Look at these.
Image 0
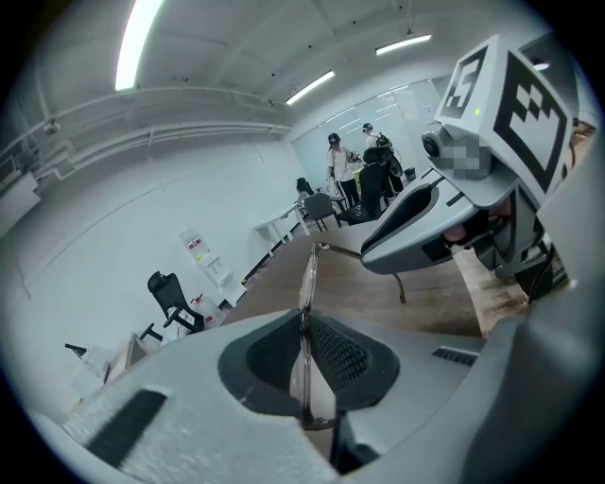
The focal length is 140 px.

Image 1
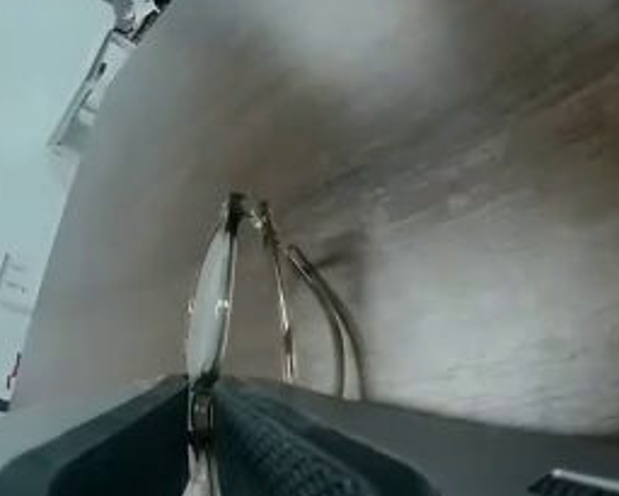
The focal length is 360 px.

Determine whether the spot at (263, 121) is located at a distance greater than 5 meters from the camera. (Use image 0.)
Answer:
No
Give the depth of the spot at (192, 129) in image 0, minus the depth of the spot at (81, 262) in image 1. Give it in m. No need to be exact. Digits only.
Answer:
1.2
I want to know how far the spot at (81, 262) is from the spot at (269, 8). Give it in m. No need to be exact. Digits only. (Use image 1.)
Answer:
0.3
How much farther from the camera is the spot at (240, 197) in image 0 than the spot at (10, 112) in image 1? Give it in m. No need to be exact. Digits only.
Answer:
0.7
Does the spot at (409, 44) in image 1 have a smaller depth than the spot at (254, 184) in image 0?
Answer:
Yes
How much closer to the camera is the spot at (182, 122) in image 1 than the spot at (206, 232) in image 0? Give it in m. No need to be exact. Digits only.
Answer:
1.7
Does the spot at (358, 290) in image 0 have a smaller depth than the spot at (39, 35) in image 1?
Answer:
Yes
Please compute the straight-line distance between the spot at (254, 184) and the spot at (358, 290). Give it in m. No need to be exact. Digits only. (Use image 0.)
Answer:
3.1
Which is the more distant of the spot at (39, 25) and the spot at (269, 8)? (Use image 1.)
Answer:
spot at (39, 25)
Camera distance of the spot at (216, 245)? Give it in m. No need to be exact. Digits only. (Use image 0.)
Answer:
2.1
